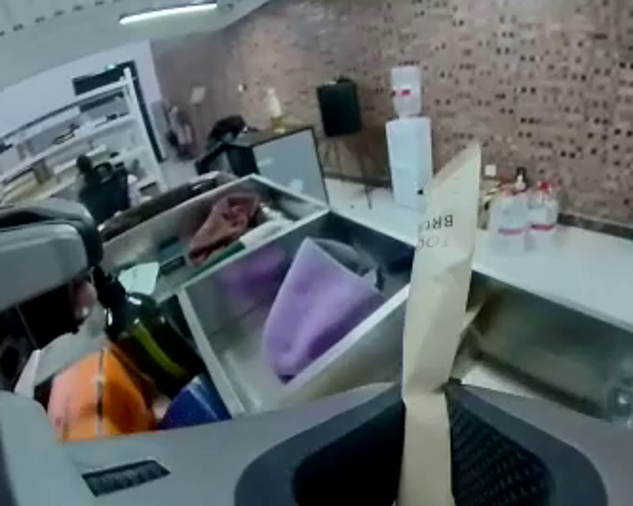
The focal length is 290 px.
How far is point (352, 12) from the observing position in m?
3.10

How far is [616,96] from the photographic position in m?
1.36

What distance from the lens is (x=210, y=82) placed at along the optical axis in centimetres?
693.9

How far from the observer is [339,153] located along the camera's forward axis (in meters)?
4.55

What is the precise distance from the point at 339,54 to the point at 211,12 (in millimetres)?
3729

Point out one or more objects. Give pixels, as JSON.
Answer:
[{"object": "tan paper bag", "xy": [434, 320]}]

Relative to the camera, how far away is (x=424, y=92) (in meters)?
2.90

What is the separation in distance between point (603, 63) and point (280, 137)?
272.9 centimetres

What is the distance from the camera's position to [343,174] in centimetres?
467.9

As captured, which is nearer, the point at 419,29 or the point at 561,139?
the point at 561,139

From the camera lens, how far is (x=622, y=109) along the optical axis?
1.37 meters

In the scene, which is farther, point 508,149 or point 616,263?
point 508,149

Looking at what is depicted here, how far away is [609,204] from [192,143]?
30.406ft

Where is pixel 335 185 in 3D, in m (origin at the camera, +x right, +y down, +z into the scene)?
(0.268, -1.056, 4.518)

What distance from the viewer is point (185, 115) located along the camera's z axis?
7.73m

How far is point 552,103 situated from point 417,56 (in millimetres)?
1615

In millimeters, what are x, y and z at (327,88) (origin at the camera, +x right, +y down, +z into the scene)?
(41, -2024, 3347)

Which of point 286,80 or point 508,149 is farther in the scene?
point 286,80
